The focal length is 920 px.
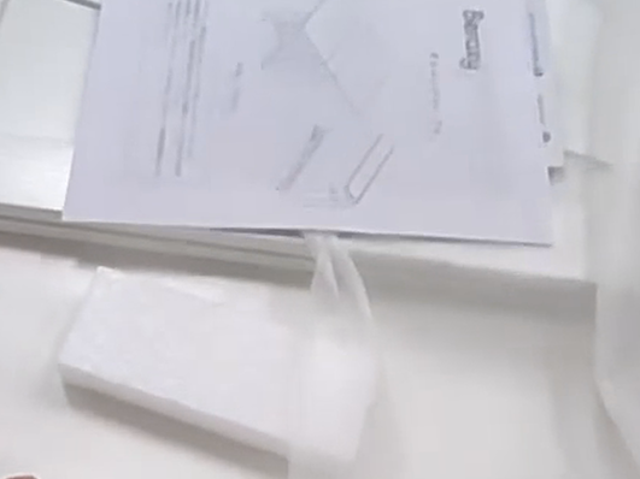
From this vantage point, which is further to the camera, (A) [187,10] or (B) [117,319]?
(A) [187,10]

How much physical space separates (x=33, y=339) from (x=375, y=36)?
0.290 m

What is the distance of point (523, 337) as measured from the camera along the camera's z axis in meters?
0.525

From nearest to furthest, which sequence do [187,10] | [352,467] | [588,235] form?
[352,467], [588,235], [187,10]

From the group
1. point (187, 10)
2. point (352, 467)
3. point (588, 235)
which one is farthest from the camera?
point (187, 10)

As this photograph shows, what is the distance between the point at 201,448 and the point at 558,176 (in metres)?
0.264

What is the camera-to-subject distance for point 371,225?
53.8 cm

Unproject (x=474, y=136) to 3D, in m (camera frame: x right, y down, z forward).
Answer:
(0.095, -0.064, 0.572)

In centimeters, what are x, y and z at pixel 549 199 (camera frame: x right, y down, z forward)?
(13.5, -2.4, 55.1)

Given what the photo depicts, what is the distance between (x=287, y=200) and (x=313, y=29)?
0.434ft

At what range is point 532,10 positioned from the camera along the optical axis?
629mm

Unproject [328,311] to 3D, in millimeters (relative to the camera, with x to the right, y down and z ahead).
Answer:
(5, 40, 509)

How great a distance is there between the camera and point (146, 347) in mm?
491

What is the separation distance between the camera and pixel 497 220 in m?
0.545

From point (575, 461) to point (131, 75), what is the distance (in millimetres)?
349

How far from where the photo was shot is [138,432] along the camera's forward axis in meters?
0.509

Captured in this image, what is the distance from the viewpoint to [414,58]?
0.598 m

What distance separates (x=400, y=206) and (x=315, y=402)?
0.130 metres

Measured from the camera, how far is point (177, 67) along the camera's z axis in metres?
0.584

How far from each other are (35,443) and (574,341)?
0.302 metres

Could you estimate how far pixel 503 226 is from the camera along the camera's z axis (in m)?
0.543

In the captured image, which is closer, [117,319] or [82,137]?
[117,319]

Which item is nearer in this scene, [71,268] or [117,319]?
[117,319]
